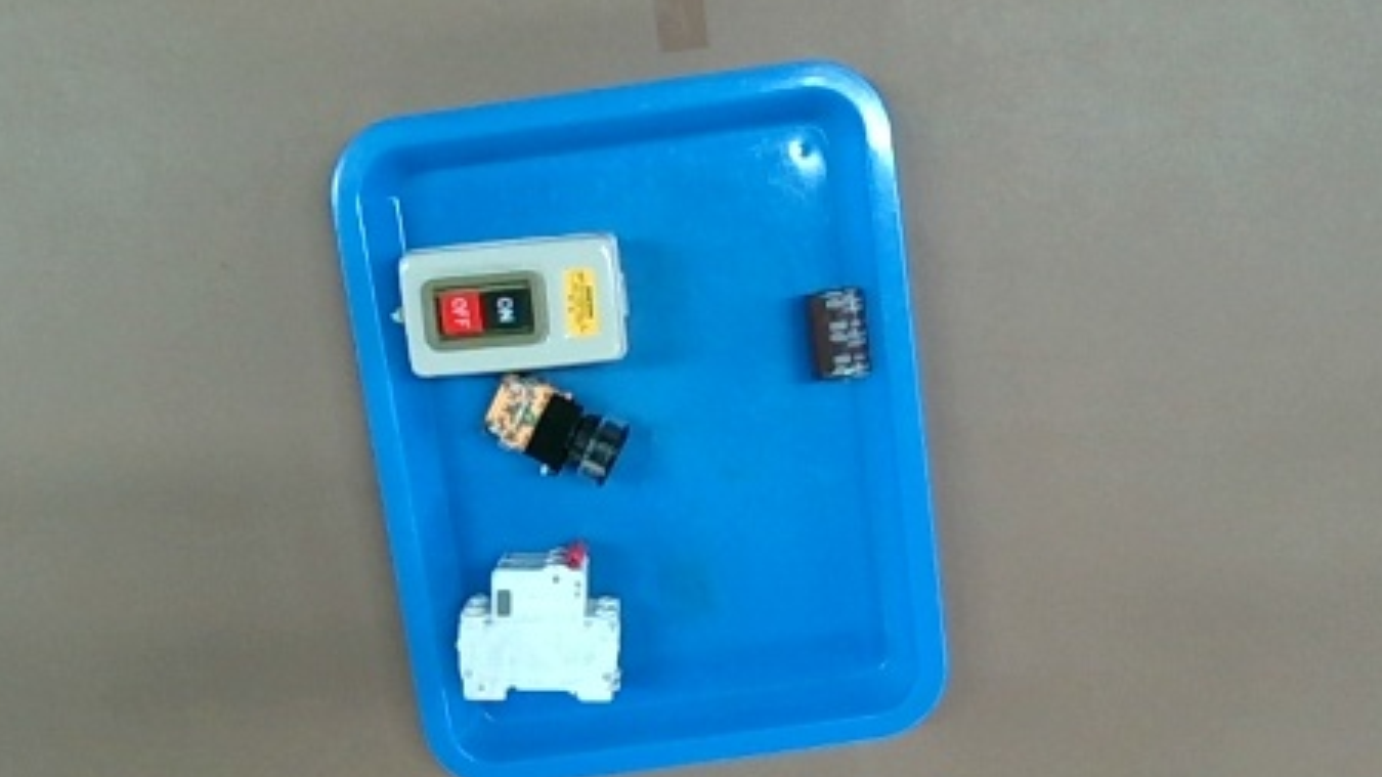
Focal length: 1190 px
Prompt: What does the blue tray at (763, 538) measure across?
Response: Approximately 0.263 m.

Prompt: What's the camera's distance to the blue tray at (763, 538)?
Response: Approximately 0.613 m.

